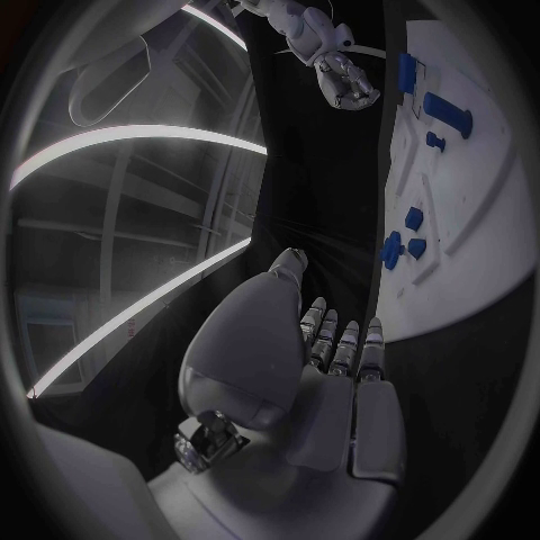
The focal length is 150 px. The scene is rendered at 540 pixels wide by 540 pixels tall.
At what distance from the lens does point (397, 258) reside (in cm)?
18.3
